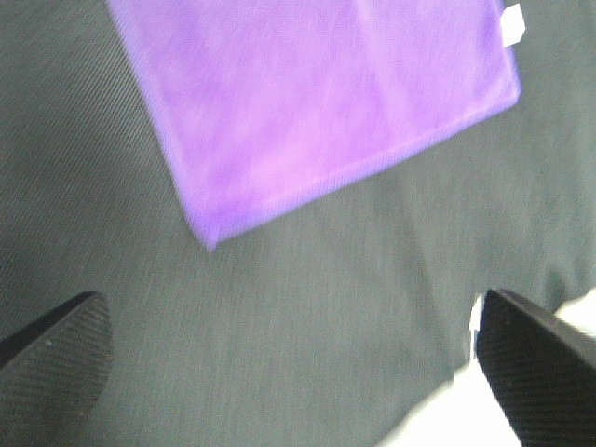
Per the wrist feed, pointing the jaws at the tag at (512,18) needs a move up.
